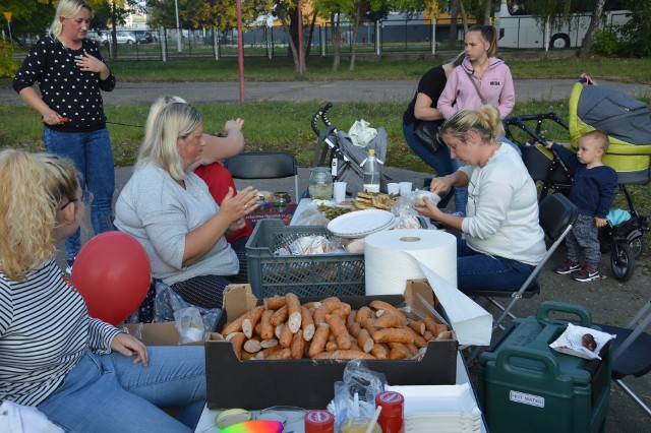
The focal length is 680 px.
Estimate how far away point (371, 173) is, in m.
5.039
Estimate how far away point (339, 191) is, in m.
4.695
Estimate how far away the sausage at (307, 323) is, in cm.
233.2
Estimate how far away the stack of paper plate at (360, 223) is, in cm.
350.8
